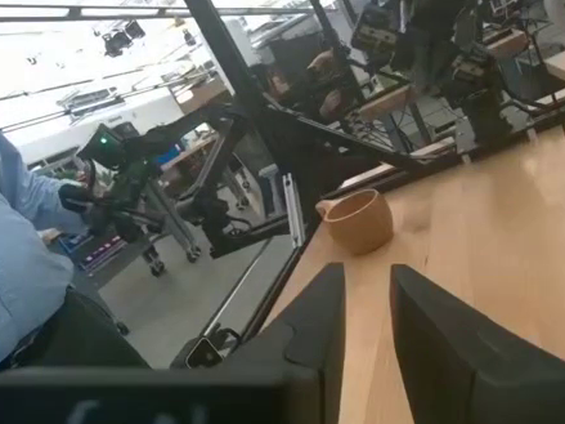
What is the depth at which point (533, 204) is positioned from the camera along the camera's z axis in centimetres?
45.7

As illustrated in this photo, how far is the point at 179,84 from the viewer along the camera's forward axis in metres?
4.50

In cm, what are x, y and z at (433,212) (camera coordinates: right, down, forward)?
(21.8, 0.0, 58.1)

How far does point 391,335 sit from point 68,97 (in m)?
4.50

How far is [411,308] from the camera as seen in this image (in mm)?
86

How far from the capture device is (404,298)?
89mm

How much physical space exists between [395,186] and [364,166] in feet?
0.36

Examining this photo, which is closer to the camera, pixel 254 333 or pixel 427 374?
pixel 427 374

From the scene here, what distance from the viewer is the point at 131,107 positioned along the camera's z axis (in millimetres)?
4371

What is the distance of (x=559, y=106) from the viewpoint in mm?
630

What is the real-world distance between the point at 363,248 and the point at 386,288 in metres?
0.11

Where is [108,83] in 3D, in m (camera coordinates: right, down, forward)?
(-1.666, -1.250, 4.290)

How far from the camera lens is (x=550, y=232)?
0.39 meters

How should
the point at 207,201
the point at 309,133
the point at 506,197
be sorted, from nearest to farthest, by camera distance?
1. the point at 506,197
2. the point at 309,133
3. the point at 207,201

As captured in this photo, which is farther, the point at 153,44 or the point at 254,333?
the point at 153,44

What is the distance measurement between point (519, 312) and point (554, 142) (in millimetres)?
367

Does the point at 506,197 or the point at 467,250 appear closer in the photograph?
the point at 467,250

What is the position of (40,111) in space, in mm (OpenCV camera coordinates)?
(-2196, -919, 4114)

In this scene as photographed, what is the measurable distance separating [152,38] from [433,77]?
4.42m

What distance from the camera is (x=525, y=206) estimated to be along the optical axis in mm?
460

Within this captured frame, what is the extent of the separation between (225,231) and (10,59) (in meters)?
4.11

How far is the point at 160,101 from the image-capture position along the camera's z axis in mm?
4450

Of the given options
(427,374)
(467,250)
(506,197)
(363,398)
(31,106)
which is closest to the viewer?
(427,374)
